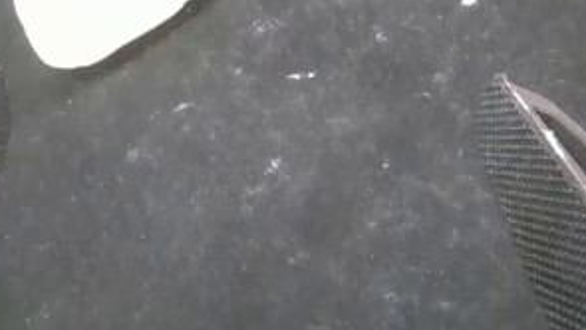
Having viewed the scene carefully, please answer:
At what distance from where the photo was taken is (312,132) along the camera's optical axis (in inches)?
9.99

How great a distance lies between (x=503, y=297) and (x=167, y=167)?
12.9 centimetres

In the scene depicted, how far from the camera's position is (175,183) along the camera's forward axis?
0.254 metres

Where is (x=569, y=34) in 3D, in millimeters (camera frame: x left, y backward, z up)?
(-100, -253, 49)

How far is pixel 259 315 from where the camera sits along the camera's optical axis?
227 millimetres

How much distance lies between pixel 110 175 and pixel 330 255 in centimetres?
9.6

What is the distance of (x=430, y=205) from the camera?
0.234 metres

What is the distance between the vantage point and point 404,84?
25.6 cm

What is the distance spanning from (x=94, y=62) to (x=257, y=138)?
0.086 meters

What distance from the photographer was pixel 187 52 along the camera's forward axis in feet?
0.918

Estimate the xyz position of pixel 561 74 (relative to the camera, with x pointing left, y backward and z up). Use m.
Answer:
(-0.095, -0.247, 0.033)

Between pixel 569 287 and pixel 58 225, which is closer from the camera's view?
pixel 569 287

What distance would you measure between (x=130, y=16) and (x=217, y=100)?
6.0 centimetres

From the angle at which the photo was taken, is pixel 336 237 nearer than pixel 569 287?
No

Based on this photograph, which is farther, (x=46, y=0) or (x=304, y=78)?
(x=46, y=0)

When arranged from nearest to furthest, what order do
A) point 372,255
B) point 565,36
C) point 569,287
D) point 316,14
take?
1. point 569,287
2. point 372,255
3. point 565,36
4. point 316,14

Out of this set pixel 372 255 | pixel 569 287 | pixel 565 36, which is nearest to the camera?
pixel 569 287

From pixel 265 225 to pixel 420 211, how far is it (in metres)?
0.054

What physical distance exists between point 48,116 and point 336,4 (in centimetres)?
13.6

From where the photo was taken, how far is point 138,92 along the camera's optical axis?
0.276 m

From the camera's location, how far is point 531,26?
10.11 inches

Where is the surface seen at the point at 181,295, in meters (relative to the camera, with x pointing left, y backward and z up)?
(0.041, -0.235, -0.047)

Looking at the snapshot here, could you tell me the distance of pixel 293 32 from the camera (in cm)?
27.5
